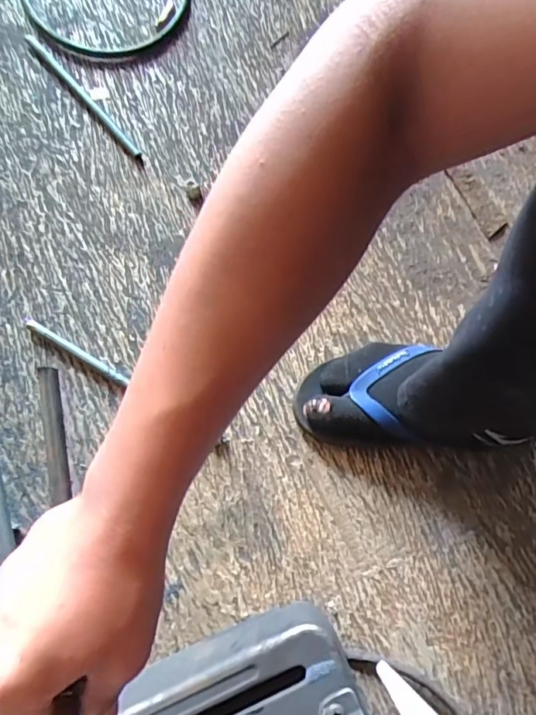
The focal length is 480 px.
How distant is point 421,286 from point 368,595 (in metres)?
0.35

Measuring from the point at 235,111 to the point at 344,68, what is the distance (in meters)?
0.52

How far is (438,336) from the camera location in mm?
559

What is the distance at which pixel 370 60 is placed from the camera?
0.17 metres

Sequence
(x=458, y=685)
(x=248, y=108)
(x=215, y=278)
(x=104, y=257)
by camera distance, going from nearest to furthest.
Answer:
1. (x=215, y=278)
2. (x=458, y=685)
3. (x=104, y=257)
4. (x=248, y=108)

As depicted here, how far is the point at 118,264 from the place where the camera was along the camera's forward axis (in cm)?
56.8

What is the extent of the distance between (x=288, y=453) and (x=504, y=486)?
234 millimetres

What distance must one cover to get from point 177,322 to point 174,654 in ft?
1.26

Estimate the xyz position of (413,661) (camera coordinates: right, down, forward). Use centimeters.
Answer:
(14.1, 29.4, 46.4)

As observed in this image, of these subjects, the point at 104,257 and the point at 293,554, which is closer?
the point at 293,554

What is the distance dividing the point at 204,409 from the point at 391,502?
35.7cm

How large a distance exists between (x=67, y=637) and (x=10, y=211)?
53.0cm

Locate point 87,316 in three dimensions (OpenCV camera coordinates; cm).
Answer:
(-20.6, -4.7, 54.9)

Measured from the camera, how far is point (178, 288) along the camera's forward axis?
0.21 metres

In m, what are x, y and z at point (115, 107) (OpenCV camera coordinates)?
(-0.201, -0.330, 0.634)

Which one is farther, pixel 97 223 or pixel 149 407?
pixel 97 223

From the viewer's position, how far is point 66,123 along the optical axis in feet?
2.03

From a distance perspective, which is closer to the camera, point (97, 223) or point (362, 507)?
point (362, 507)

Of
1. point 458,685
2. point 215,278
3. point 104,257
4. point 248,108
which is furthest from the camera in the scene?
point 248,108

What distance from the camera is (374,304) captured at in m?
0.57

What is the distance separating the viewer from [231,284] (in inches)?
7.64

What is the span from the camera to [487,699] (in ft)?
1.50

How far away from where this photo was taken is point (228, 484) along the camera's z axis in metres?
0.50
